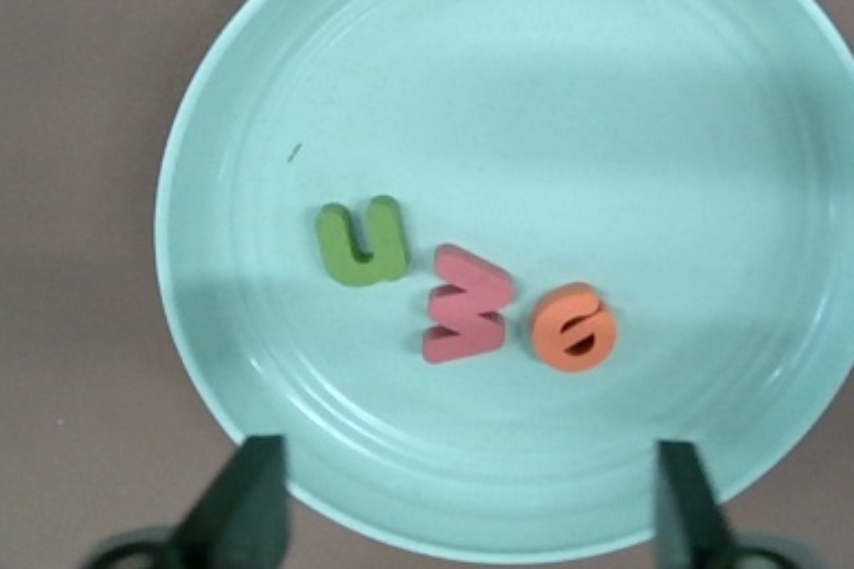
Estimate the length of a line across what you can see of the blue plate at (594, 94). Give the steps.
Physical size ≈ 19.6 cm
Edges: (195, 378), (850, 58)
Apparent size = sqrt((850 - 195)^2 + (378 - 58)^2) = 729 px
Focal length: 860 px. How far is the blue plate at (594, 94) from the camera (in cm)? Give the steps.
Distance from the camera = focal length * physical size / apparent size = 860 * 19.6 / 729 = 23.1 cm
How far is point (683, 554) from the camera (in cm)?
12.2
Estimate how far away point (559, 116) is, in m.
0.242
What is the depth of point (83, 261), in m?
0.252
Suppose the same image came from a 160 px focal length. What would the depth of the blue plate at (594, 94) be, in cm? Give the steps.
Distance from the camera = focal length * physical size / apparent size = 160 * 19.6 / 729 = 4.3 cm
